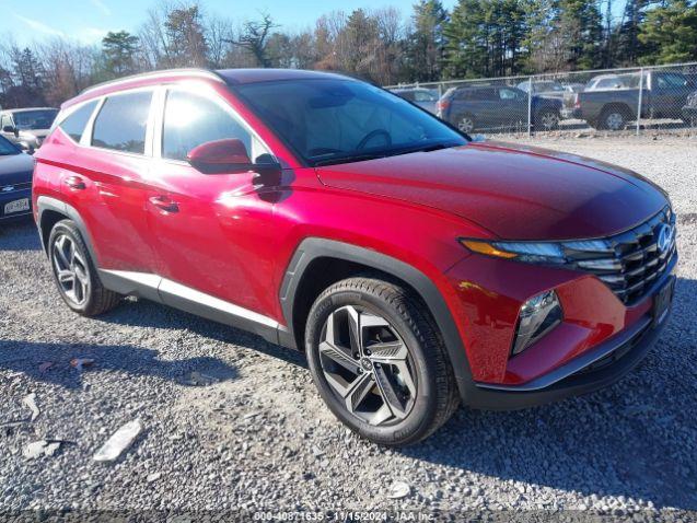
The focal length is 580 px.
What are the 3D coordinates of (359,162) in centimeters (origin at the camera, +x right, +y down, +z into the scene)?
(6, -51, 297)

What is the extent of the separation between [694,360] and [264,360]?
8.42 feet

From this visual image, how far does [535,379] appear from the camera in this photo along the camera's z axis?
7.41 ft

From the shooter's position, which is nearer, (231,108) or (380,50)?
(231,108)

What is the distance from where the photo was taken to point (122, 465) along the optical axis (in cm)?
275

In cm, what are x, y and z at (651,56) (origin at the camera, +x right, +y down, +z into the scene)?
(2257, -1527, 4282)

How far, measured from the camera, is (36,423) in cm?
314

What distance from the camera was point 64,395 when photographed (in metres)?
3.41

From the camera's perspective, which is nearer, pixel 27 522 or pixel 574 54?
pixel 27 522

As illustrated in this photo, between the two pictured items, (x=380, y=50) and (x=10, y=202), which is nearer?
(x=10, y=202)

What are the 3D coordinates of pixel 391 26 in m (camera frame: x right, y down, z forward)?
(4.13, -22.71, 55.68)

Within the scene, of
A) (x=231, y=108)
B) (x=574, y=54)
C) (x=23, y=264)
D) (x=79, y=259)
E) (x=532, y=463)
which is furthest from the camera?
(x=574, y=54)

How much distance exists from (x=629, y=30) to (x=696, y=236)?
4842cm

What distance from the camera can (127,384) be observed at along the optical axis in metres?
3.50

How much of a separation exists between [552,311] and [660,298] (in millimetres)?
772

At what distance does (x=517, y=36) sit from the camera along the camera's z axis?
52.5 meters

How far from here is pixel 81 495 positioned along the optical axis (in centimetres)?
257

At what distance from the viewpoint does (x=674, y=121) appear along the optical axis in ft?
50.0

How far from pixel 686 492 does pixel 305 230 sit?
194 cm

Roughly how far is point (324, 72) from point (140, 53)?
48.5 meters

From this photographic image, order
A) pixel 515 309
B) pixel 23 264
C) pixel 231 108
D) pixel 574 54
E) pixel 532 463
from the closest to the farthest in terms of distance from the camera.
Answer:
pixel 515 309 < pixel 532 463 < pixel 231 108 < pixel 23 264 < pixel 574 54

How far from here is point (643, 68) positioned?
15.0 metres

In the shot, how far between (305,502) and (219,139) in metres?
1.96
